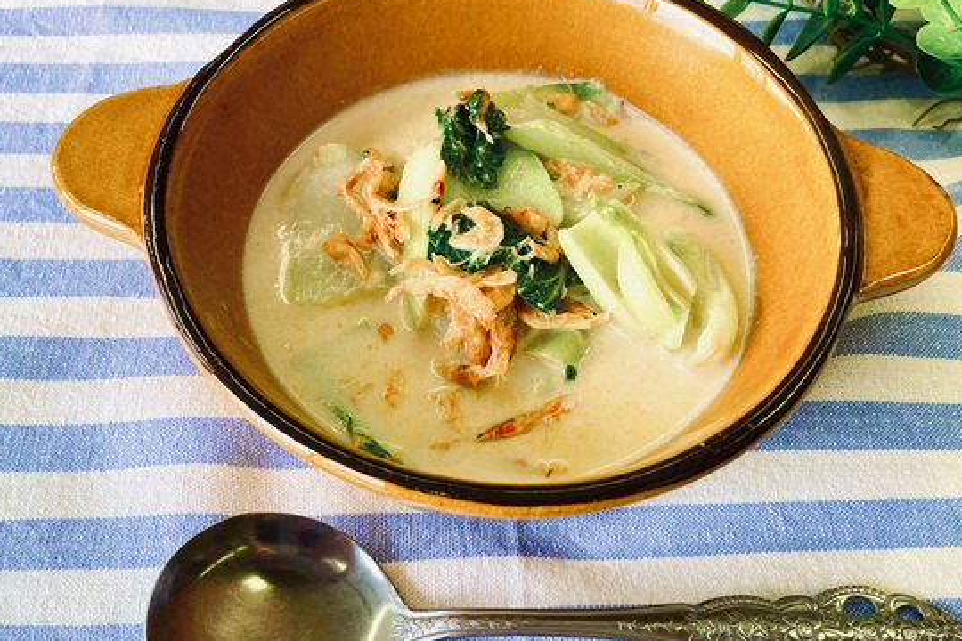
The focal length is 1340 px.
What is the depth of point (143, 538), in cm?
30.4
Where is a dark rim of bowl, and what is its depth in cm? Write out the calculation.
Position in the image: (487, 490)
Endpoints: (145, 234), (845, 314)
Size in pixels = sqrt((845 - 145)**2 + (314 - 234)**2) = 705 px
True size ~ 14.4 cm
Distance from the camera = focal length * true size / size in pixels = 1340 * 14.4 / 705 = 27.4 cm
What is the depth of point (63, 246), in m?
0.355
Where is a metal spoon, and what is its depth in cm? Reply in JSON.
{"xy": [353, 627], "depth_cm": 28.6}
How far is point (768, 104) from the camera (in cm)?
33.7
